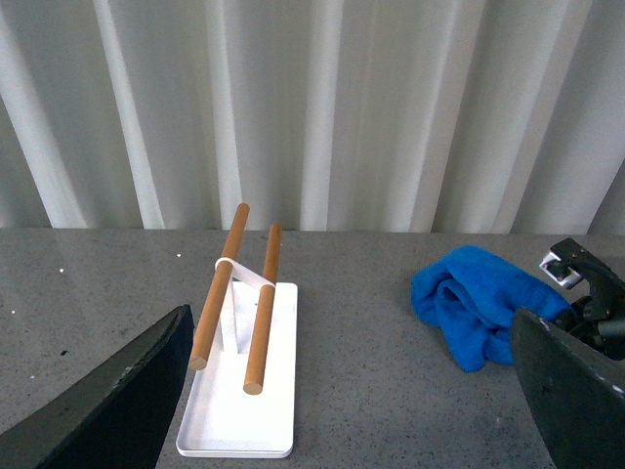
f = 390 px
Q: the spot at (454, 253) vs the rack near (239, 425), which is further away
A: The spot at (454, 253).
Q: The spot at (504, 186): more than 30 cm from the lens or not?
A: Yep.
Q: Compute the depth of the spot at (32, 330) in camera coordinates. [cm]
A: 47.3 cm.
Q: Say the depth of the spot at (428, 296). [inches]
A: 19.7 in.
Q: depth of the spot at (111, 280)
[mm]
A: 562 mm.
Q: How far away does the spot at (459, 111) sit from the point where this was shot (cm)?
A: 64.0 cm.
